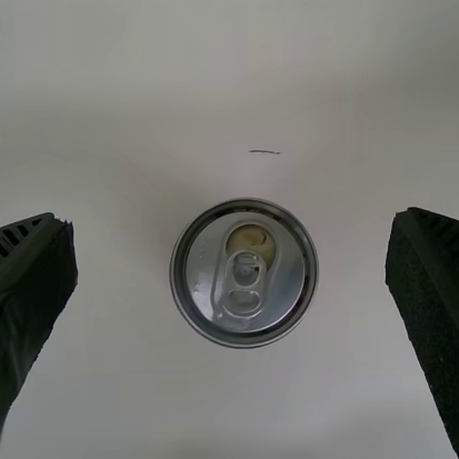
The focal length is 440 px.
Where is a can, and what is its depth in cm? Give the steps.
Pixel: (245, 259)
Edge pixels: (192, 325), (297, 220)
Span in the image = sqrt((297 - 192)^2 + (325 - 220)^2) = 148 px
Physical span ≈ 10.5 cm
Depth = focal length * physical span / span in the image = 440 * 10.5 / 148 = 31.2 cm
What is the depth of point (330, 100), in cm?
34.8
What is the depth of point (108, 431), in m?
0.277
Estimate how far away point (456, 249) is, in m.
0.098
